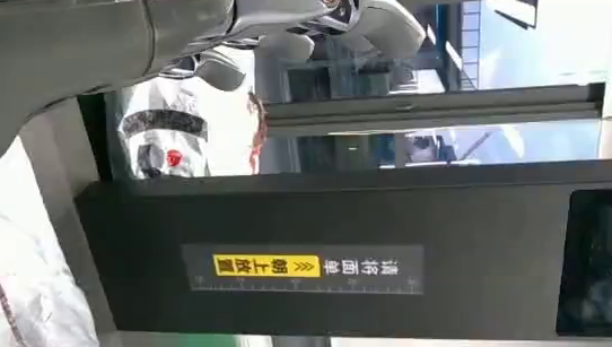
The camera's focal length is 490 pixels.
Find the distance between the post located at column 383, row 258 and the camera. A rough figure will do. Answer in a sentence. The post located at column 383, row 258 sits about 36 cm away.
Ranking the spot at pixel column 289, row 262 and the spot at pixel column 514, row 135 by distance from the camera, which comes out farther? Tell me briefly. Probably the spot at pixel column 514, row 135.
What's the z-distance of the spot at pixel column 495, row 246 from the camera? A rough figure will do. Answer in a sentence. It's about 35 cm away.
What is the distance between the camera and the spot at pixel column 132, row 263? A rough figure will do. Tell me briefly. About 40 cm.
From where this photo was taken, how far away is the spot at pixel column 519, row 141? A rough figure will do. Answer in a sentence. I'd estimate 185 cm.
